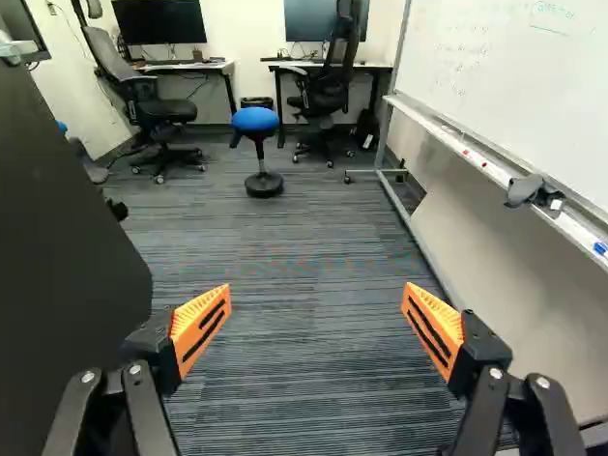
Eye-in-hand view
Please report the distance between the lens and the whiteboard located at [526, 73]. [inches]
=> approx. 25.5 inches
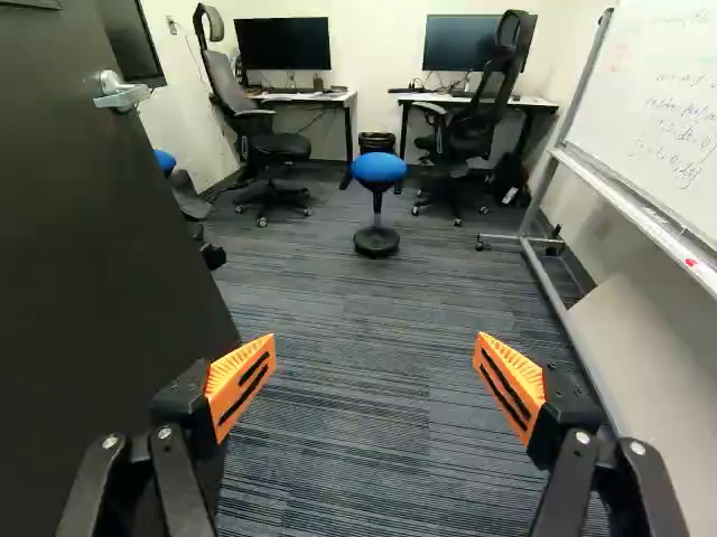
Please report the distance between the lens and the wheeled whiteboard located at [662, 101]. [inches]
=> approx. 32.0 inches
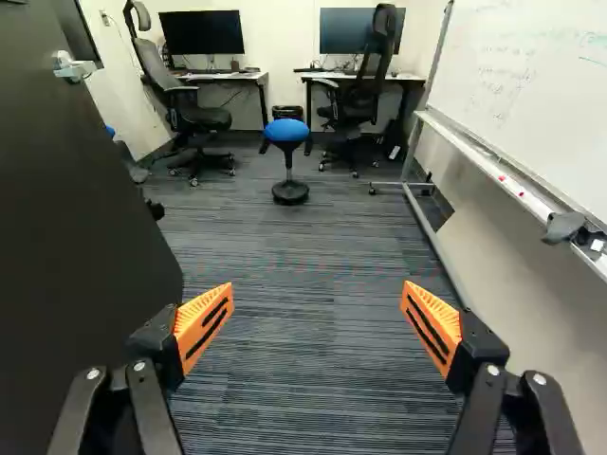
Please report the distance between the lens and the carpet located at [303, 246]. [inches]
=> approx. 59.2 inches
